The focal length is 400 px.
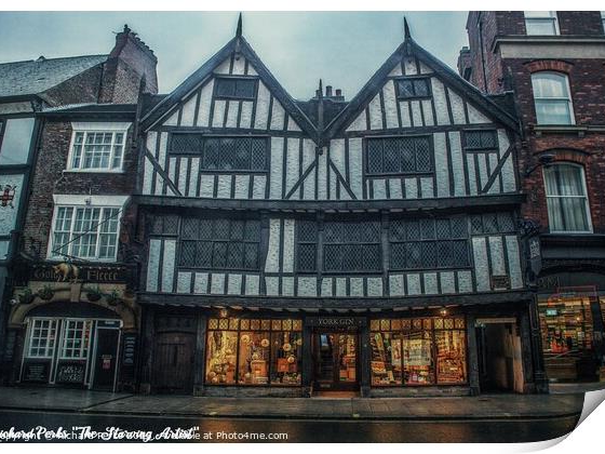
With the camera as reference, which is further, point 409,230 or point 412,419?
point 409,230

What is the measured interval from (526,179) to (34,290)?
11122 mm

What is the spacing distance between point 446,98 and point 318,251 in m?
4.82

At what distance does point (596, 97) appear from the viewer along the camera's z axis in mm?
8895

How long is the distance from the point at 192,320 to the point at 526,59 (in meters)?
10.1

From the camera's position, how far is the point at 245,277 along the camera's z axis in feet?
29.6

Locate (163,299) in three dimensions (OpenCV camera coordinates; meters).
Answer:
(-3.06, 1.61, 8.96)

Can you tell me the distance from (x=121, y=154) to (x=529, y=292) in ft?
32.4

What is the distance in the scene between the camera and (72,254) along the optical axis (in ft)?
29.6

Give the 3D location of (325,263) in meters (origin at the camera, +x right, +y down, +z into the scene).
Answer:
(0.53, 0.82, 9.11)

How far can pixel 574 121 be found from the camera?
29.6ft

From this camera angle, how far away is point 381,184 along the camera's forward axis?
30.5 ft

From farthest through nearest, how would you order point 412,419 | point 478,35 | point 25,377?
1. point 478,35
2. point 25,377
3. point 412,419

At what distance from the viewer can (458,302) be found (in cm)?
876

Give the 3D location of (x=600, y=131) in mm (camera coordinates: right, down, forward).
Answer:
(6634, -2131, 8801)

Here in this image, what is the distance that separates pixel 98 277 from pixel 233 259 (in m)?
2.96

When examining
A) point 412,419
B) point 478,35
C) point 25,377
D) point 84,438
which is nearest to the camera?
point 84,438

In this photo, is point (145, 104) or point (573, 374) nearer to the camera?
point (573, 374)

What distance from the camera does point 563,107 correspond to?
9183 millimetres

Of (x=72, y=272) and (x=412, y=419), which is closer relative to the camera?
(x=412, y=419)

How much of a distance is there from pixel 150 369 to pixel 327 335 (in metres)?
4.10

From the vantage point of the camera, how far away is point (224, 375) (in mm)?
9218

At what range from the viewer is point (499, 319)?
9.19 m
